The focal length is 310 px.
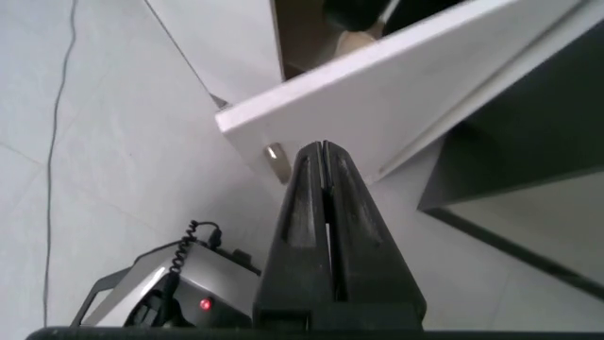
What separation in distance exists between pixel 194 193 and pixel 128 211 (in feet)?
0.768

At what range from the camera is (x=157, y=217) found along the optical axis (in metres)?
1.005

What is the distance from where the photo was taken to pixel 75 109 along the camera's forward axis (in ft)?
3.462

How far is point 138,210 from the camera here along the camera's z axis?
40.00 inches

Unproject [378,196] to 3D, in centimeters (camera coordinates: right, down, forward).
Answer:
(27.1, 9.4, 105.5)

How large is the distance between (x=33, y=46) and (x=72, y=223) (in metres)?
0.665

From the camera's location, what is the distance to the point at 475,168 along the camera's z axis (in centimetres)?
73.6

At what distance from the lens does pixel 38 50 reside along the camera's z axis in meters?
1.107

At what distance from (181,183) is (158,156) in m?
0.128

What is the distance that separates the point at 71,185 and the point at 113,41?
52.7 centimetres

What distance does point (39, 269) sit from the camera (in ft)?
3.338

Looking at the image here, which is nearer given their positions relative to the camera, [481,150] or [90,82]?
[481,150]

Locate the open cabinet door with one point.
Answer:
[406, 85]

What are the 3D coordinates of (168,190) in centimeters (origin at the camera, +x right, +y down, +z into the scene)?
(-43.0, 6.9, 100.8)

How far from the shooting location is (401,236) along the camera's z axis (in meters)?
1.027

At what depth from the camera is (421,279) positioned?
991 mm

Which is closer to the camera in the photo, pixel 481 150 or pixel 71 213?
pixel 481 150
